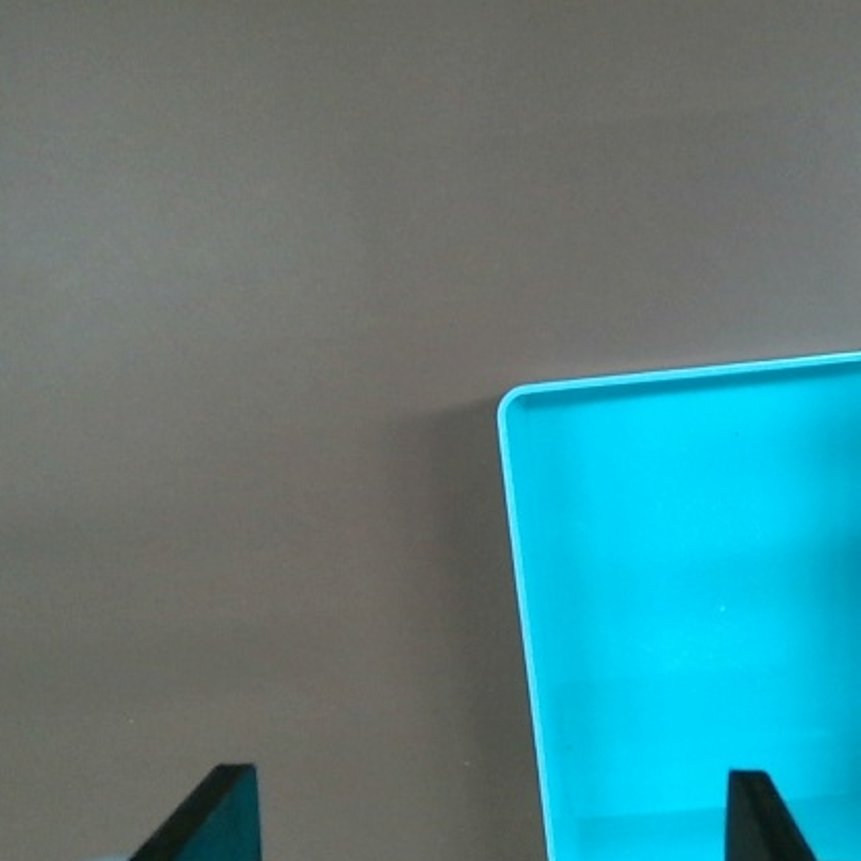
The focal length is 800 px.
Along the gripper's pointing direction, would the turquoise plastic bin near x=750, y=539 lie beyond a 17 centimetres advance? yes
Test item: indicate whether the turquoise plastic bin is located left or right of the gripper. right
